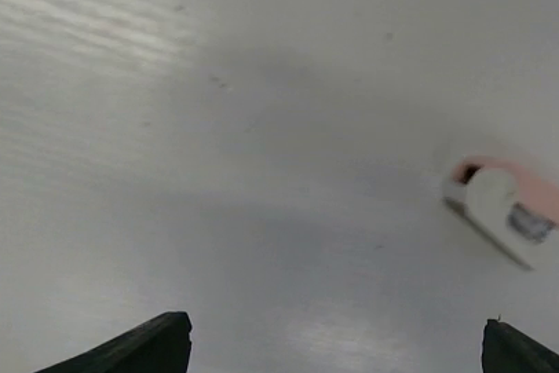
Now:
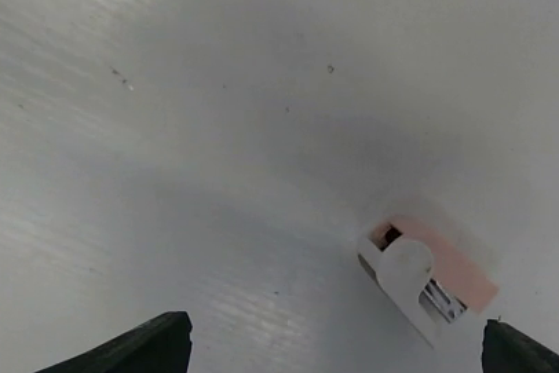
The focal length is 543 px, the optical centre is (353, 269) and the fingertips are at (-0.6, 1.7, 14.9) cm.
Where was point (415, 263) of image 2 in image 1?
[499, 190]
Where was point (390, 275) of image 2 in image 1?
[479, 205]
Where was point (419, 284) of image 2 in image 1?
[506, 208]
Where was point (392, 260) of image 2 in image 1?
[476, 191]
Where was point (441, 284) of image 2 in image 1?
[526, 205]
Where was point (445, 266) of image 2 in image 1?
[527, 188]
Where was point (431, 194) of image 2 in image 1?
[500, 129]
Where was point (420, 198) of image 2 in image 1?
[490, 135]
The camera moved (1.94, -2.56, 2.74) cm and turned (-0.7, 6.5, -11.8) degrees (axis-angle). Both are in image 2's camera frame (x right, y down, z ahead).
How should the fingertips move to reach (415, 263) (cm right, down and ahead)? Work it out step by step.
In image 1: (499, 190)
Lens distortion: small
Corrected for the turn = (499, 190) rotated by (0.7, -6.5, 11.8) degrees = (449, 210)
Parallax in y = 210 − 263 = -53 px
Pixels from centre = 210 − 269 = -59 px
Depth = (focal length × move down − pixels from centre × move ahead) / parallax = (543 × (-2.56) − (-59) × 2.74) / (-53) = (-1390.08 − (-161.66)) / (-53) = -1228.42 / (-53) = 23.2 cm
Right of the camera = (x − centre x) × depth / focal length = (415 − 353) × 23.2 / 543 = 2.6 cm
Down from the camera = (y − centre y) × depth / focal length = (263 − 269) × 23.2 / 543 = -0.3 cm
From the fingertips = (right, down, depth) − fingertips = (2.6, -0.3, 23.2) − (-0.6, 1.7, 14.9) = (3.2, -2.0, 8.3) cm
Between the fingers? no
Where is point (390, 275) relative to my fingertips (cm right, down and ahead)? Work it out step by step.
In image 1: (479, 205)
Lens distortion: small
Corrected for the turn = (479, 205) rotated by (0.7, -6.5, 11.8) degrees = (427, 220)
Parallax in y = 220 − 275 = -55 px
Pixels from centre = 220 − 269 = -49 px
Depth = (focal length × move down − pixels from centre × move ahead) / parallax = (543 × (-2.56) − (-49) × 2.74) / (-55) = (-1390.08 − (-134.26)) / (-55) = -1255.82 / (-55) = 22.8 cm
Right of the camera = (x − centre x) × depth / focal length = (390 − 353) × 22.8 / 543 = 1.6 cm
Down from the camera = (y − centre y) × depth / focal length = (275 − 269) × 22.8 / 543 = 0.3 cm
From the fingertips = (right, down, depth) − fingertips = (1.6, 0.3, 22.8) − (-0.6, 1.7, 14.9) = (2.2, -1.4, 7.9) cm
Between the fingers? no
